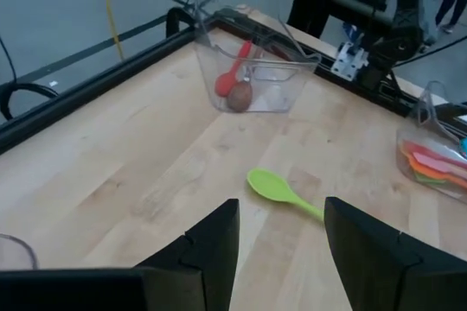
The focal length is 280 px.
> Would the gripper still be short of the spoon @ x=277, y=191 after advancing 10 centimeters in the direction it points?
yes
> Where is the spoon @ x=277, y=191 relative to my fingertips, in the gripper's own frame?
right: 1.9 centimeters, down: 11.1 centimeters, forward: 23.4 centimeters
